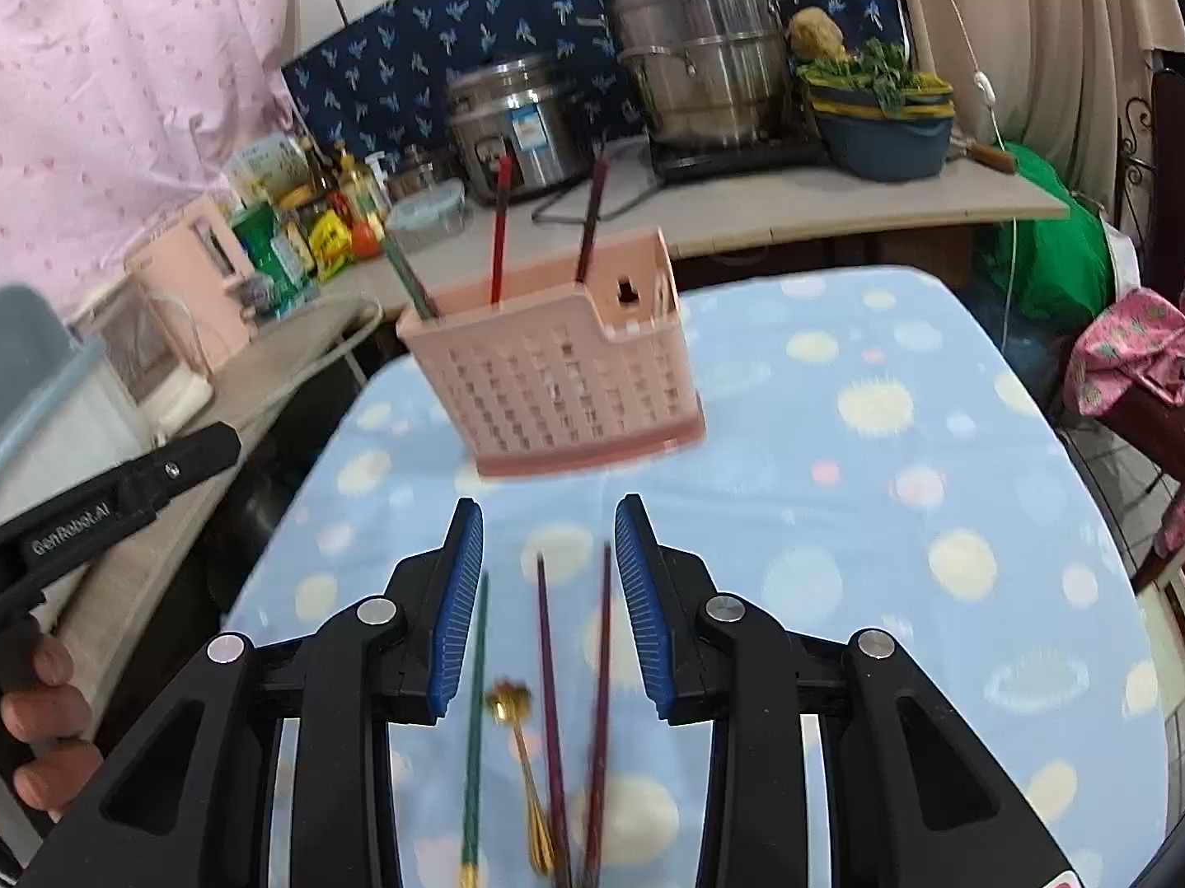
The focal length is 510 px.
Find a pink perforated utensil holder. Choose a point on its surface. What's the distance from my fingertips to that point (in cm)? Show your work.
Where the fingertips would meet: at (552, 528), depth ~ 12.9 cm
Pink perforated utensil holder: at (569, 375), depth ~ 33.6 cm
Ahead = object depth - fingertip depth = 33.6 - 12.9 = 20.7 cm
Right of the fingertips ~ 1.3 cm
Down from the fingertips ~ -4.5 cm
Distance = sqrt(ahead**2 + right**2 + down**2) = sqrt(20.7**2 + 1.3**2 + (-4.5)**2) = 21.2 cm
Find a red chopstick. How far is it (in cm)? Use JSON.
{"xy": [542, 591], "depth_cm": 30.8}
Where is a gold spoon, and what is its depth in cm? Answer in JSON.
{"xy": [505, 698], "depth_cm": 24.6}
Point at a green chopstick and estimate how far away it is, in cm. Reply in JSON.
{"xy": [473, 754], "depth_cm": 22.9}
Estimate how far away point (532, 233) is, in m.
0.74
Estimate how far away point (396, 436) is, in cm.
50.8
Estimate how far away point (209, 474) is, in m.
0.16
